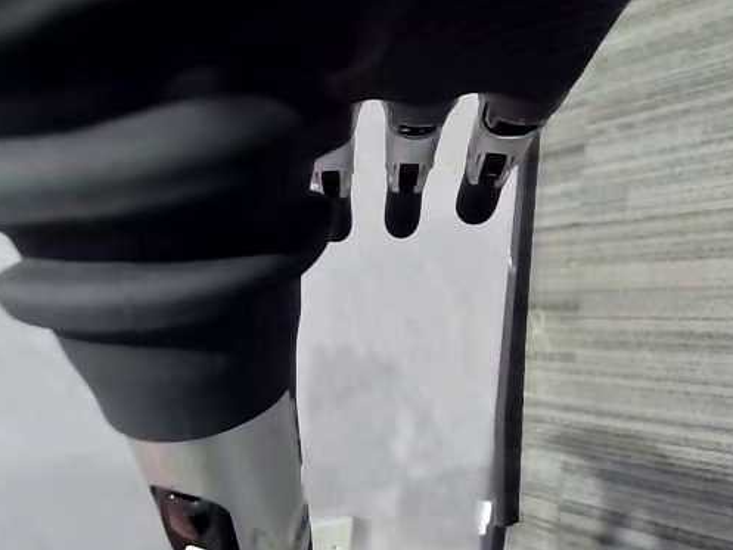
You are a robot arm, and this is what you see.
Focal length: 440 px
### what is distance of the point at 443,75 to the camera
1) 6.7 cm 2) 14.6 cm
1)

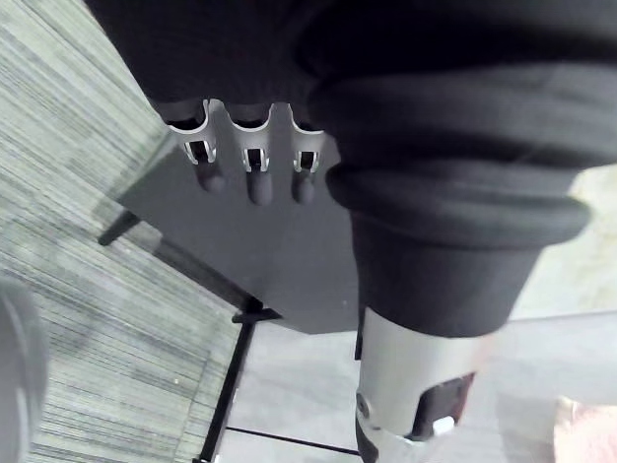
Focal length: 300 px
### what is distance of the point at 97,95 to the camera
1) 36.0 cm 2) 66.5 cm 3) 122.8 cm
2)

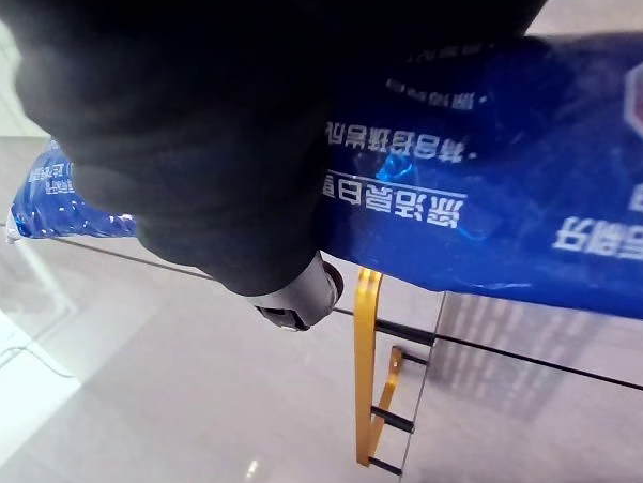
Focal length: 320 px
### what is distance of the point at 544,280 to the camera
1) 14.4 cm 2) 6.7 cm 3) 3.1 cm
2)

